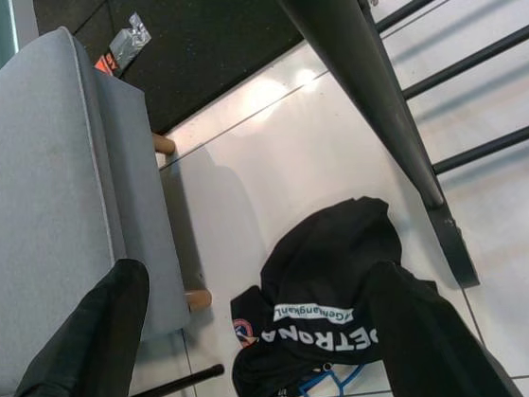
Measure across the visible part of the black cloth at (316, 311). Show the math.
Real size: about 22.8 cm
Opposite edges: (285, 236), (338, 362)
Apparent size = sqrt((338 - 285)^2 + (362 - 236)^2) = 137 px
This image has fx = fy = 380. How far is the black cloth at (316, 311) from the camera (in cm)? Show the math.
Distance from the camera = focal length * real size / apparent size = 380 * 22.8 / 137 = 63.2 cm
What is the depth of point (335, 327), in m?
0.60
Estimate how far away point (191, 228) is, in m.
0.84
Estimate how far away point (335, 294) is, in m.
0.60
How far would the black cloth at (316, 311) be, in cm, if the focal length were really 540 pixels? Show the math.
Distance from the camera = focal length * real size / apparent size = 540 * 22.8 / 137 = 89.9 cm
